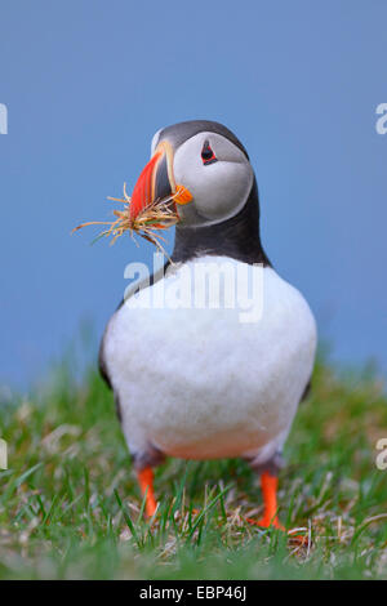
Operator: Estimate the distance that separates the nesting material located at (141, 221) and the surface at (241, 191). [centimetres] Roughly is fine. Say it as you would aloud.
Robot: Six centimetres
Operator: Give me the depth of the nesting material. [centimetres] Roughly is fine. Say it as you would aloud.
Robot: Sixty centimetres
Operator: Distance of the surface at (228, 292) from the lens, in centimetres? Roughly is fine. Say it as you would aloud.
Robot: Sixty-two centimetres
Operator: distance from camera to the surface at (241, 191), in centimetres? Roughly is fine. Say it as you would aloud.
Robot: Sixty-two centimetres
Operator: Could you estimate how far the surface at (252, 315) is from the camera, in centimetres? Roughly is fine. Say it as you would aloud.
Robot: Sixty-two centimetres
Operator: How far into the scene is the surface at (212, 201), counting from the camera, in centimetres? Roughly is fine. Say it as you would aloud.
Robot: Sixty-one centimetres
Operator: Give the 3D distance separating the surface at (228, 292) and the surface at (252, 315). [centimetres] Roughly is fine. Say it as you would aloud.
Robot: Two centimetres
